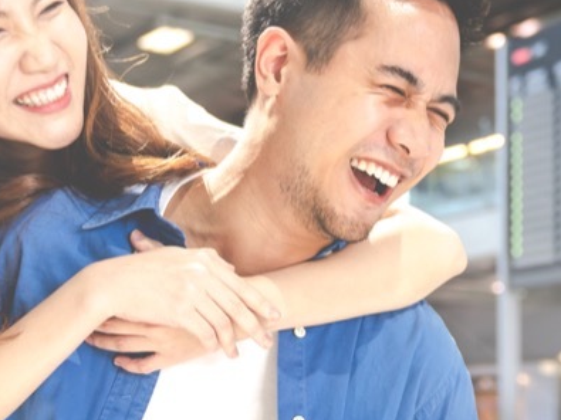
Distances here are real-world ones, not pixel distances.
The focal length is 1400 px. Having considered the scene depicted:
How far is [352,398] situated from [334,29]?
0.38 meters

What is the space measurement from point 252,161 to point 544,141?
27.6ft

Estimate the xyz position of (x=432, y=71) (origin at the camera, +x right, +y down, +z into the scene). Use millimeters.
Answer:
(153, -140, 1403)

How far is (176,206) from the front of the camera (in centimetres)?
162

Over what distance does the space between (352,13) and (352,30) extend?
0.02 m

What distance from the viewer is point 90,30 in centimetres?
156

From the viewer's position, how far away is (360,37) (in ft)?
4.67

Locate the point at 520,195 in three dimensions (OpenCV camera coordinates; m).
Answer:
(1.70, -0.10, 9.81)

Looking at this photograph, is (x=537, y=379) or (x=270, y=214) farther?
(x=537, y=379)

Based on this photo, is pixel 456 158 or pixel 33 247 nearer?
pixel 33 247

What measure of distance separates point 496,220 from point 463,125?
120 cm

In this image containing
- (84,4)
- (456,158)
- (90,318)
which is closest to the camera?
(90,318)

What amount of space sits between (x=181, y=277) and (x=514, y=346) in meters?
9.21

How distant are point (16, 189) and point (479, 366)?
29.9 ft

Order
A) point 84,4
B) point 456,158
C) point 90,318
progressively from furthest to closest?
point 456,158 > point 84,4 > point 90,318

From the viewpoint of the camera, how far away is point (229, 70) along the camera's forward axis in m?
5.35

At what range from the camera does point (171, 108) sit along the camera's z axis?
74.7 inches

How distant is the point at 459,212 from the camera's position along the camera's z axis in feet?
33.1

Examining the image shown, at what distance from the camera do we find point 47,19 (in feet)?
4.71

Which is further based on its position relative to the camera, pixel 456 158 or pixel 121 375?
pixel 456 158

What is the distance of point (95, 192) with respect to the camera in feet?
4.98

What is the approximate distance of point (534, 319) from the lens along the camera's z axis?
10222 millimetres

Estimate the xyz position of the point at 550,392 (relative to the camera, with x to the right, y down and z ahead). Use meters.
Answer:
(2.04, 1.39, 10.51)
